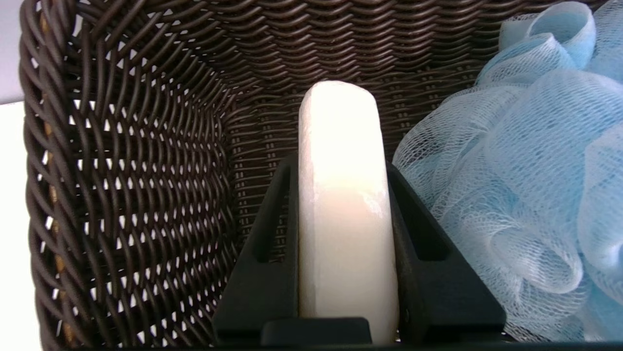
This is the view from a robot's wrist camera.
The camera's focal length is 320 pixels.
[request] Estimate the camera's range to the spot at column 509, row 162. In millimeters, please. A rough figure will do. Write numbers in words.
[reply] Eighty-seven millimetres.
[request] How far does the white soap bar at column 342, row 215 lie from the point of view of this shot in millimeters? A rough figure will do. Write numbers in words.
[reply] Eighty-eight millimetres.
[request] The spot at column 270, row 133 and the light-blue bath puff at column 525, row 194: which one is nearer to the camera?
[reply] The light-blue bath puff at column 525, row 194.
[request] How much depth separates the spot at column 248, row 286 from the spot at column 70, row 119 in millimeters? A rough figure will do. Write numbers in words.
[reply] Forty millimetres.
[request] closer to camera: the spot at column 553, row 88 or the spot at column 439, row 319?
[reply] The spot at column 439, row 319.
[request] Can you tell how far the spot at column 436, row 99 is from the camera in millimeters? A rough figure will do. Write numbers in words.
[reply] One hundred ninety millimetres.
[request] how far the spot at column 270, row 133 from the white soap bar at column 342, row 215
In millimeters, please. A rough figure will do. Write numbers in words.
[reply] One hundred twenty-one millimetres.
